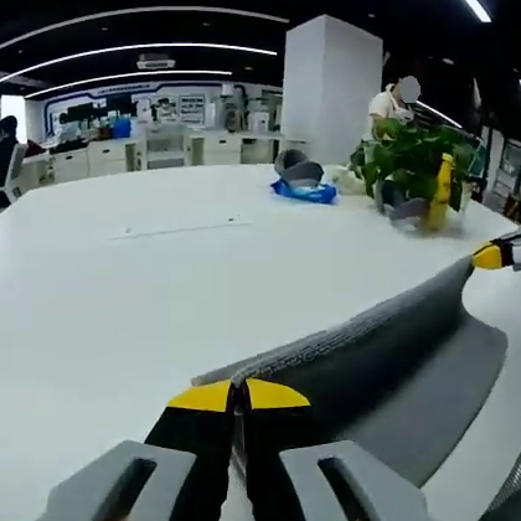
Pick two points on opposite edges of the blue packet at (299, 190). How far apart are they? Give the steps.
Physical span ≈ 17.5 cm
Edge pixels: (272, 187), (336, 195)
Span in pixels = √((336 - 272)² + (195 - 187)²) = 64 px
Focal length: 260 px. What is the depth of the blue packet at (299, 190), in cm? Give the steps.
Depth = focal length × physical span / span in pixels = 260 × 17.5 / 64 = 71.1 cm
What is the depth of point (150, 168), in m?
2.455
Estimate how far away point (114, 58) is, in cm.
399.3
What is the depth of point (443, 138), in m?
0.495
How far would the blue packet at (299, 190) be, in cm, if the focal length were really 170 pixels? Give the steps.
Depth = focal length × physical span / span in pixels = 170 × 17.5 / 64 = 46.5 cm
